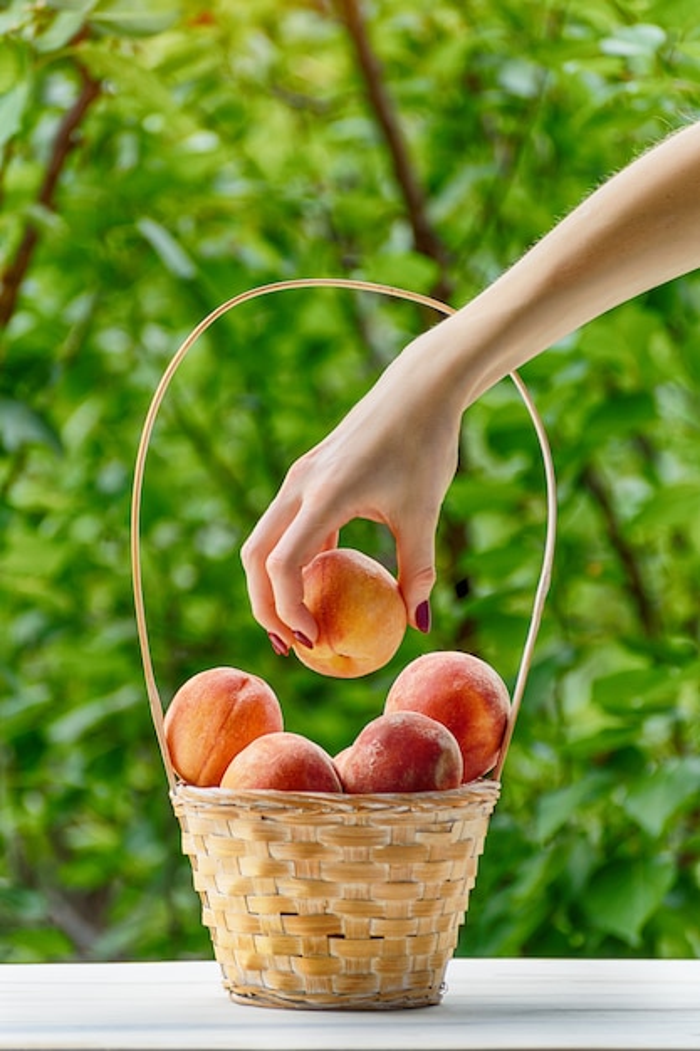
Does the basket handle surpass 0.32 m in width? No.
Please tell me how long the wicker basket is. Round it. Approximately 0.4 m.
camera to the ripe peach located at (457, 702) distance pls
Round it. Close to 1.3 m.
